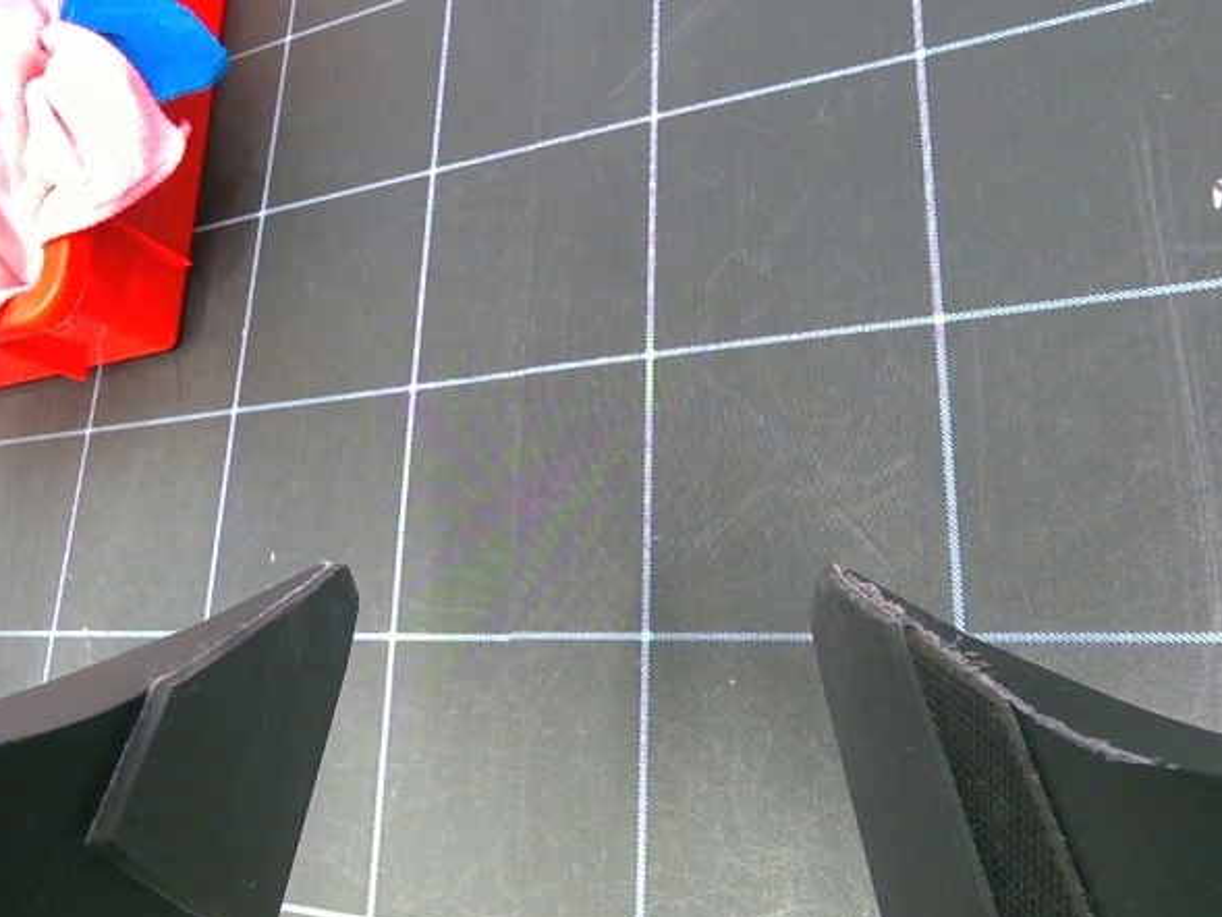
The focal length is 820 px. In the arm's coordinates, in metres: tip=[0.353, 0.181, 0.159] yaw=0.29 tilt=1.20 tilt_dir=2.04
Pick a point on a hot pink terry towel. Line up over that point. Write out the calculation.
Hot pink terry towel: pixel (48, 135)
Where the gripper would land: (754, 662)
Gap right in the picture: about -0.269 m
Gap up in the picture: about 0.219 m
Picture right, in the arm's axes = (cos(yaw), sin(yaw)) = (cos(0.29), sin(0.29)) = (0.958, 0.286)
Picture up, in the arm's axes = (-sin(yaw), cos(yaw)) = (-0.286, 0.958)
Move = gap right * picture right + gap up * picture up = -0.269 * (0.958, 0.286) + 0.219 * (-0.286, 0.958) = (-0.320, 0.133) m
Target = tip + move = (0.353, 0.181) + (-0.320, 0.133) = (0.033, 0.314) m
Distance to move = sqrt((-0.320)^2 + 0.133^2) = 0.347 m
Lined up before moving (within 0.02 m)? 0.347 >= 0.02, so no
